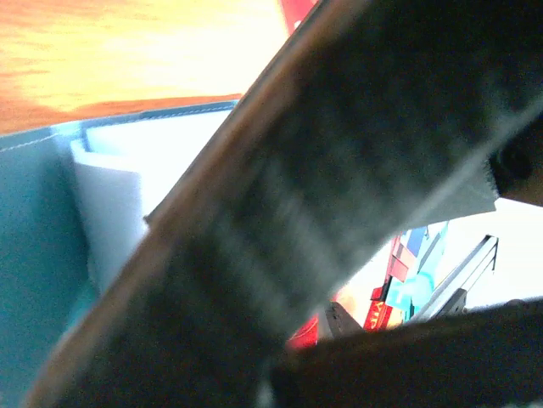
depth at the spot at (369, 314): 31.4 cm.
the spot at (102, 174) camera distance: 12.0 cm.
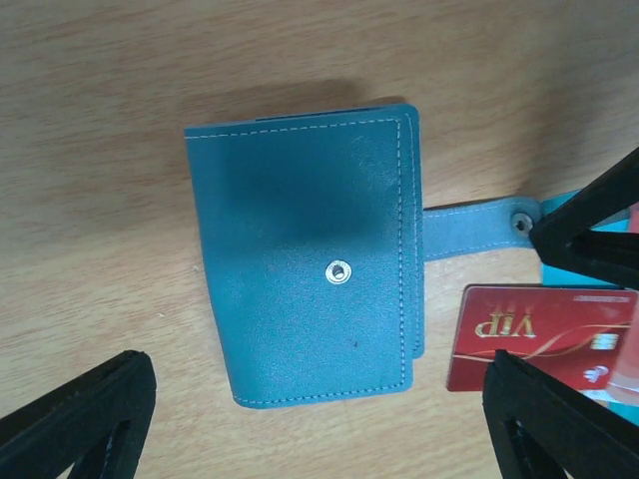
depth at the spot at (473, 260): 16.5 cm.
the spot at (355, 179) camera distance: 12.2 cm.
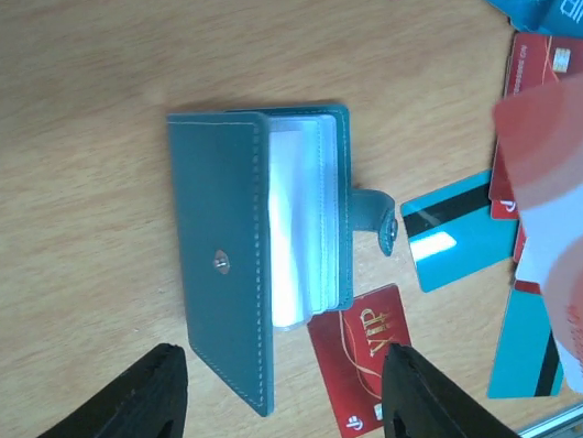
depth at the spot at (237, 409): 23.1 cm.
the spot at (262, 149) camera distance: 13.0 cm.
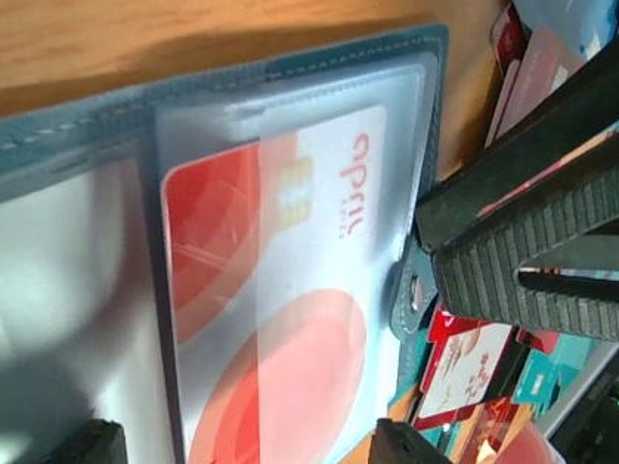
depth at the spot at (124, 294): 9.2 cm.
the spot at (446, 102) camera distance: 15.2 cm.
